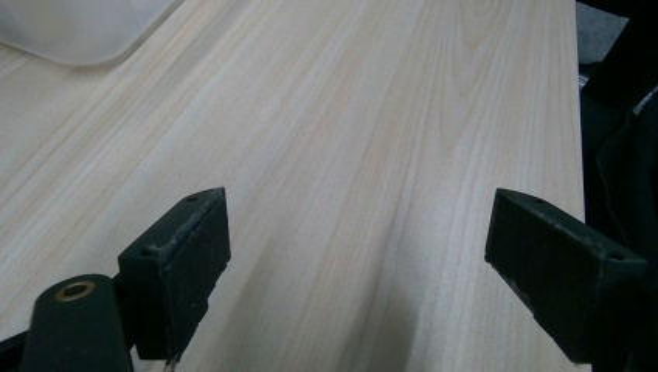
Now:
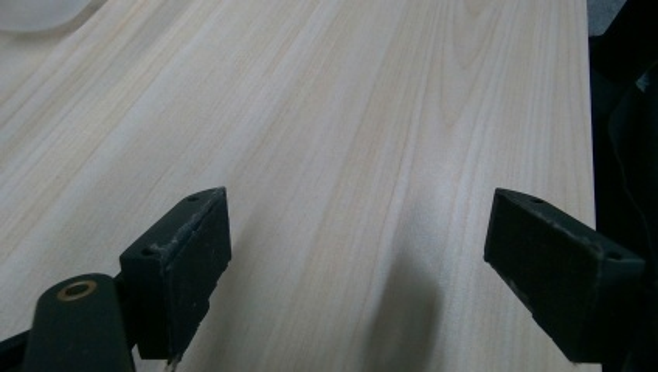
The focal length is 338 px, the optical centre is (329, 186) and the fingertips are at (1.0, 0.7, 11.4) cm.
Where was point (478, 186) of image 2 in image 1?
[476, 203]
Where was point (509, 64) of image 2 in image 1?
[504, 92]
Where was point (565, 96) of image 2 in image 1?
[557, 122]
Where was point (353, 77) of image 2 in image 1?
[361, 104]
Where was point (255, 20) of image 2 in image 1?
[274, 54]
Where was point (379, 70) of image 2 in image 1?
[385, 98]
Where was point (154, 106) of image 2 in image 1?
[186, 129]
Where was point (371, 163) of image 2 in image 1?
[378, 181]
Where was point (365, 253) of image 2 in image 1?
[372, 261]
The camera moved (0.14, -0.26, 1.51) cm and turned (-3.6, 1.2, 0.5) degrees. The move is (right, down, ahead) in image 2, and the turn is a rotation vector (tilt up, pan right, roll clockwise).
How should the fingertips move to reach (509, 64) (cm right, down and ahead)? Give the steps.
Match in image 1: (504, 92)
Lens distortion: small, but the parallax is too slight for a reliable depth
Depth by eye: about 17.3 cm
Right of the camera = (x - centre x) * depth / focal length = (509 - 329) * 17.3 / 338 = 9.2 cm
Down from the camera = (y - centre y) * depth / focal length = (64 - 186) * 17.3 / 338 = -6.2 cm
From the fingertips = (right, down, depth) - fingertips = (9.2, -6.2, 17.3) - (1.0, 0.7, 11.4) = (8.2, -6.9, 5.9) cm
Between the fingers? no
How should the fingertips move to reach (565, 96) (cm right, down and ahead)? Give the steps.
Match in image 1: (557, 122)
Lens distortion: small
Without the rotation = (557, 122) rotated by (3.6, -1.2, -0.5) degrees = (549, 99)
Shift in x = 549 - 565 = -16 px
Pixels from centre = 549 - 329 = 220 px
Depth = (focal length * move right - pixels from centre * move ahead) / shift = (338 * 0.14 - 220 * 1.51) / (-16) = (47.32 - 332.2) / (-16) = -284.88 / (-16) = 17.8 cm
Right of the camera: about 12.6 cm
Down from the camera: about -4.8 cm
From the fingertips = (right, down, depth) - fingertips = (12.6, -4.8, 17.8) - (1.0, 0.7, 11.4) = (11.6, -5.5, 6.4) cm
Between the fingers? no
